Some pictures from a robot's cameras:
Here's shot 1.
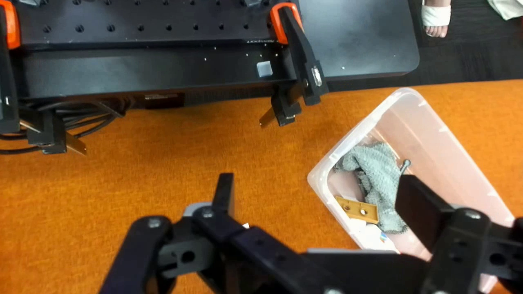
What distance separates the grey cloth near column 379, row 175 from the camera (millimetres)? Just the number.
582
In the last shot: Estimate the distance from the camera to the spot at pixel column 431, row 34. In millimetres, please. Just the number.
1154
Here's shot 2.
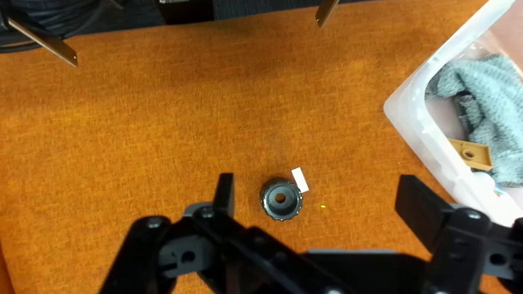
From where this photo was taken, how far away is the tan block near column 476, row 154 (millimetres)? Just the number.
402
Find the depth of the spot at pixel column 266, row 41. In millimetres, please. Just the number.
441
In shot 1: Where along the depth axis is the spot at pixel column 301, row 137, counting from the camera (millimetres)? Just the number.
634
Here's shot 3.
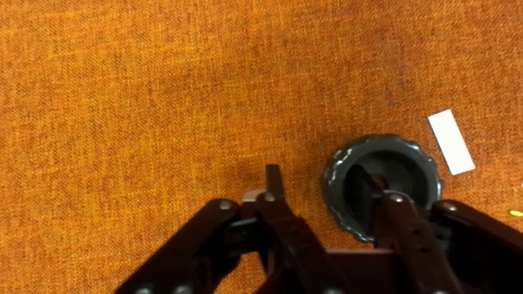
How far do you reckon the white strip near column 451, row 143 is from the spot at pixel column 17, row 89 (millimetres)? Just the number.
268
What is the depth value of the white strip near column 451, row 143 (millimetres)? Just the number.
172
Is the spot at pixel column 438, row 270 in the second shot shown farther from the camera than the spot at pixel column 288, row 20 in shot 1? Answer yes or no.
no
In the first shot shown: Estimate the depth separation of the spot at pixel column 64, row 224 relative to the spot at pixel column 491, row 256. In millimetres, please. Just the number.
393
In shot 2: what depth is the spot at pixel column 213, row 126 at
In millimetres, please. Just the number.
429
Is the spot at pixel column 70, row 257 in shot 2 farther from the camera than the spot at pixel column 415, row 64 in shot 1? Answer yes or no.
yes
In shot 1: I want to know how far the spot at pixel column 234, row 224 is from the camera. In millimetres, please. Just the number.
107
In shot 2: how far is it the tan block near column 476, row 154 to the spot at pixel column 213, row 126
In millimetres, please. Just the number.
360
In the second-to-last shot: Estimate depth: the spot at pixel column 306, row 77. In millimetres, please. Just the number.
442
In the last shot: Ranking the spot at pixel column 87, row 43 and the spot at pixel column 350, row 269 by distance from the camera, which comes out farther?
spot at pixel column 87, row 43
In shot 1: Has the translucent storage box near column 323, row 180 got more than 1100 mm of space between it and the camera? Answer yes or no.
no
